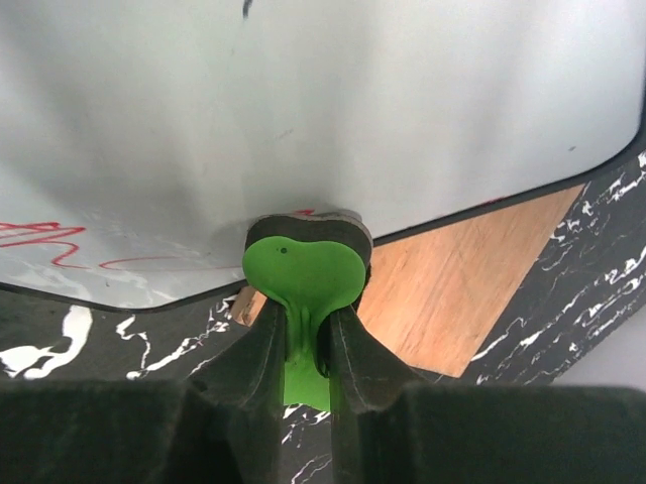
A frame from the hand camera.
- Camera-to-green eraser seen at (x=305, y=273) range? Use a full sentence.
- The camera is separated from the green eraser seen at (x=305, y=273) by 123 millimeters.
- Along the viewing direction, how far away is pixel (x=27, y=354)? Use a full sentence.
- The photo places pixel (x=27, y=354) at a depth of 190 millimeters.
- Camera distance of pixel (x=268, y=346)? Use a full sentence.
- Pixel (x=268, y=346) is at a depth of 97 millimeters.
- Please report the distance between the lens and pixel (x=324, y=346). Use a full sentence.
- The z-distance from the camera to pixel (x=324, y=346) is 128 millimeters.
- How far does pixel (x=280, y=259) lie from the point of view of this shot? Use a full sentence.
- Pixel (x=280, y=259) has a depth from the camera of 122 millimeters.
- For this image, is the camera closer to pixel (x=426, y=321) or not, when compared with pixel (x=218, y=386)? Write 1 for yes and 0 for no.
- 0
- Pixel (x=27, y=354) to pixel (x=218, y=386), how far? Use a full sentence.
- Measured point to point, pixel (x=27, y=354) and pixel (x=218, y=386) are 165 millimeters apart.
